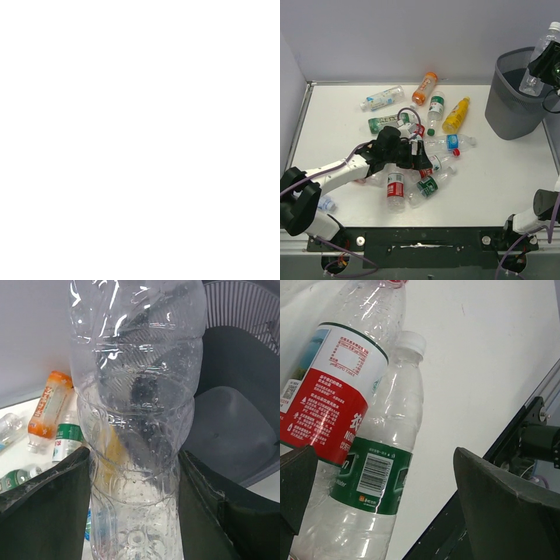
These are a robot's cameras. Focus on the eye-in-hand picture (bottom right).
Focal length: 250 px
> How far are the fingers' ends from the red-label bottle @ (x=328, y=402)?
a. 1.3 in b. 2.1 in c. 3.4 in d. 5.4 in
b
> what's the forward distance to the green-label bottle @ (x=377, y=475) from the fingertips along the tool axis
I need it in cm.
1.5 cm
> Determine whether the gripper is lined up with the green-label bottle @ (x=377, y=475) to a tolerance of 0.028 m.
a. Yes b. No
b
